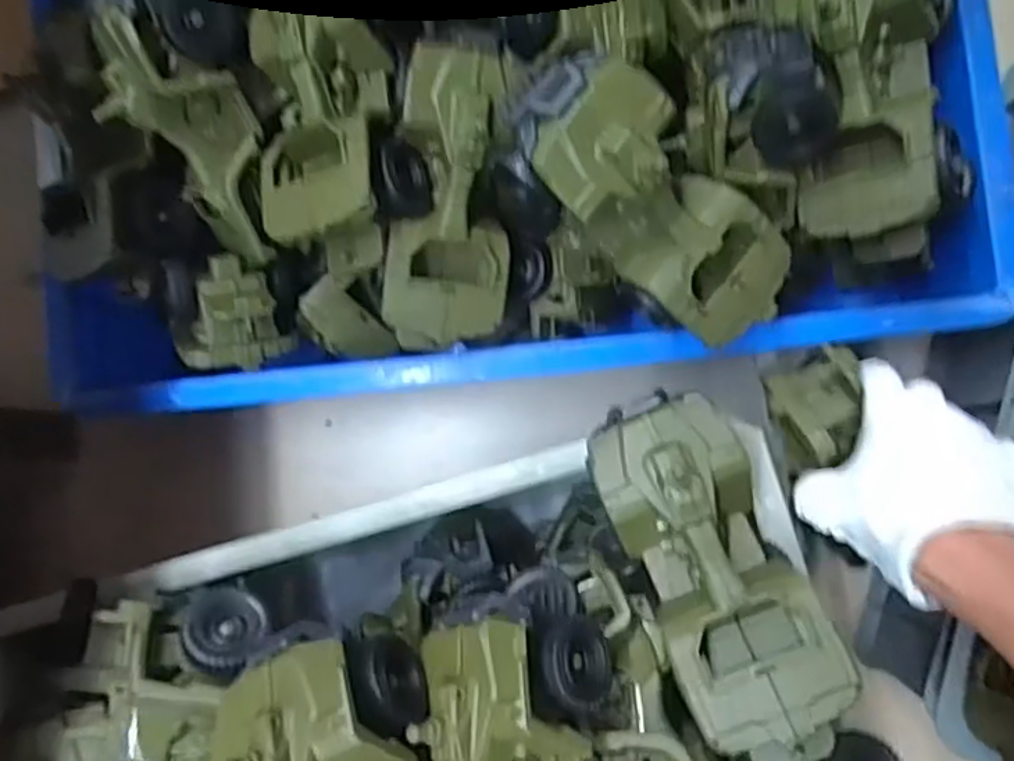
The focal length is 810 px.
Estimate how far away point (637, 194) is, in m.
0.423
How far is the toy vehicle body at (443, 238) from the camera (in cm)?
50.0
